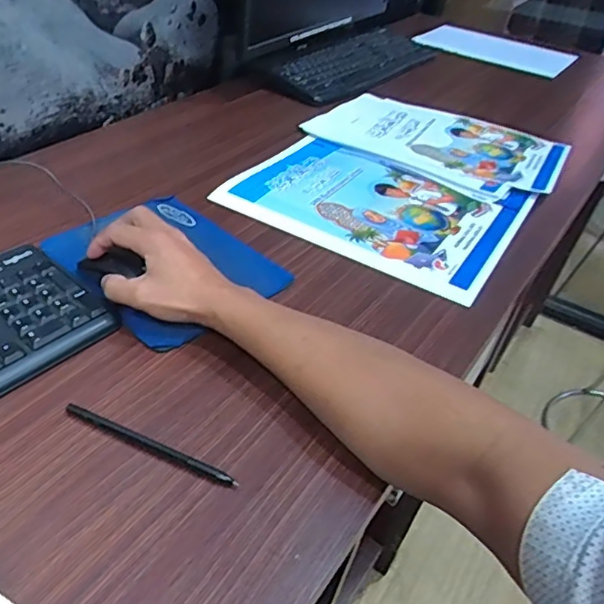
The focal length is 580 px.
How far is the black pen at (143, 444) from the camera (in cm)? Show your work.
Edge pixels: (66, 406), (237, 484)
Actual size parallel to the image plane ≈ 13.4 cm
Size in the image = sqrt((237 - 66)^2 + (484 - 406)^2) = 188 px
Depth = focal length * actual size / size in the image = 580 * 13.4 / 188 = 41.3 cm
